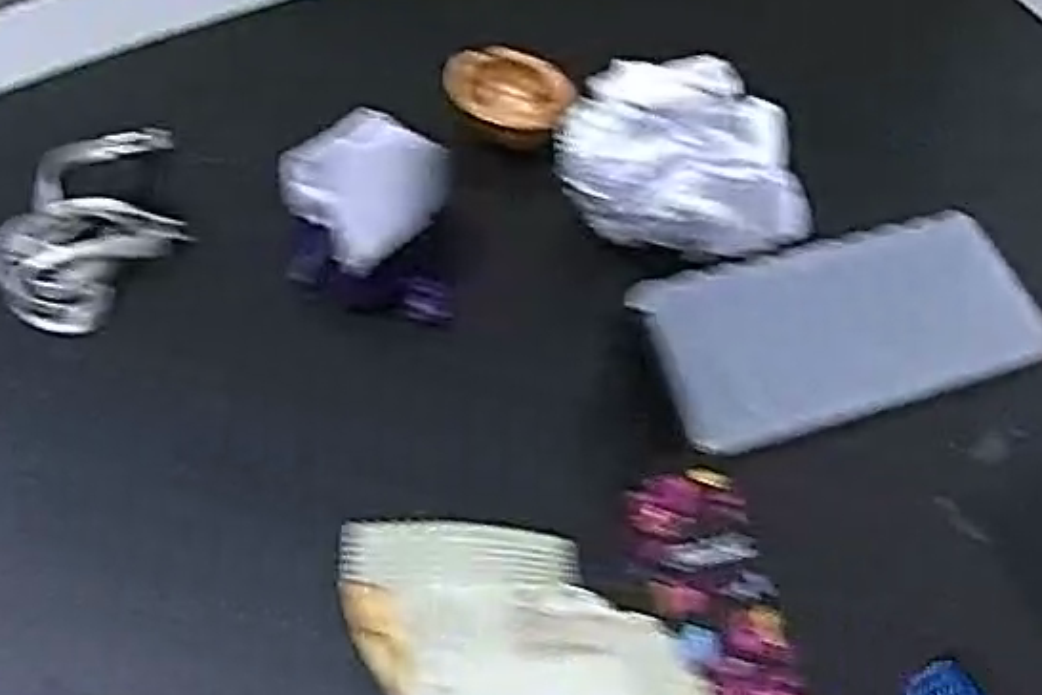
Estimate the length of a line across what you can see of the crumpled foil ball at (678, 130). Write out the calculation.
True size ≈ 5.2 cm
Edges: (674, 60), (687, 260)
Size in the image = sqrt((687 - 674)^2 + (260 - 60)^2) = 200 px
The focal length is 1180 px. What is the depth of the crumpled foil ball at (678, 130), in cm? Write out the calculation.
Depth = focal length * true size / size in the image = 1180 * 5.2 / 200 = 30.7 cm
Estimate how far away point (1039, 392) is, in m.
0.284
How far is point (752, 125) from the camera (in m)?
0.304
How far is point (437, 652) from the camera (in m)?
0.217
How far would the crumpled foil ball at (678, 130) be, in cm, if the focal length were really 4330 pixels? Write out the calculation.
Depth = focal length * true size / size in the image = 4330 * 5.2 / 200 = 112.6 cm
